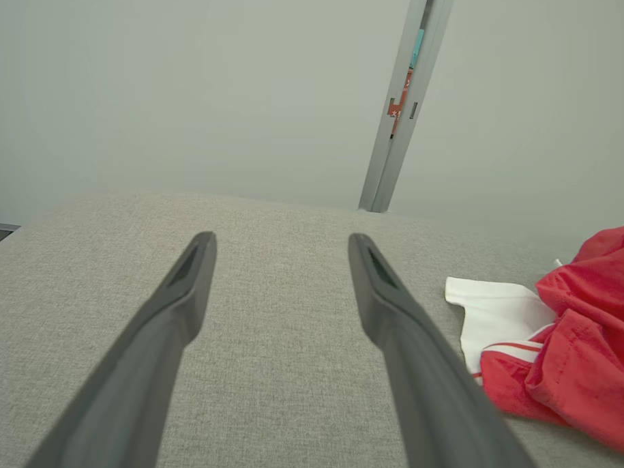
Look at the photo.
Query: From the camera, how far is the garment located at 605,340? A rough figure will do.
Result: 264 mm
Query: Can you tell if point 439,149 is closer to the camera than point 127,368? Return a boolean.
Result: false
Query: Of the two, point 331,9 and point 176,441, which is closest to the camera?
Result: point 176,441
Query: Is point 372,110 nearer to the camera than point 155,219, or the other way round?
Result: point 155,219
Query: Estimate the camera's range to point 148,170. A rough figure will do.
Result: 738 mm
